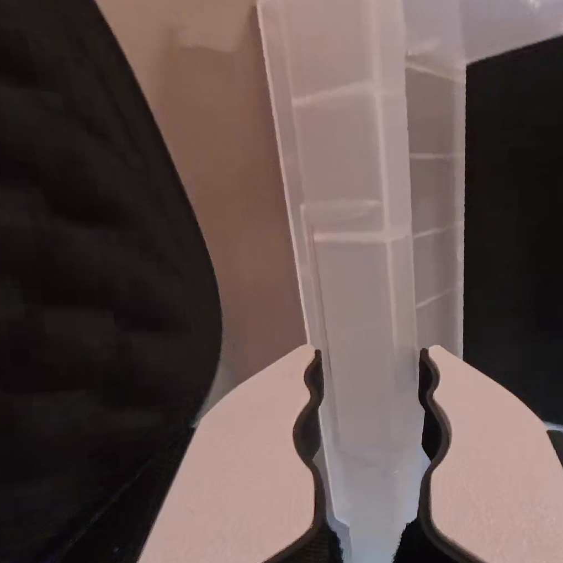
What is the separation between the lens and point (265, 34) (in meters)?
0.148

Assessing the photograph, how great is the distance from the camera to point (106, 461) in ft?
0.320

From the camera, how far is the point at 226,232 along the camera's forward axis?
0.466 feet

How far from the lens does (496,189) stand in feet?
0.695

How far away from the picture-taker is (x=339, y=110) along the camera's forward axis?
117 millimetres

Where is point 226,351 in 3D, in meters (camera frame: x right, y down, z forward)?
(-0.015, 0.023, 0.142)

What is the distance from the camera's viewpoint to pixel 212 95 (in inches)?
5.49

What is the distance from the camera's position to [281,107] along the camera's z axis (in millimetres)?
144

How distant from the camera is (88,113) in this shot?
0.323ft

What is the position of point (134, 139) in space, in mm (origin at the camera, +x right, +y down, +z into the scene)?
(-26, -25, 105)

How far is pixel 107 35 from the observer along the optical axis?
10.4cm

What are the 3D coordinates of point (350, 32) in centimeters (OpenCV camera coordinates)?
(1.8, -5.2, 11.1)
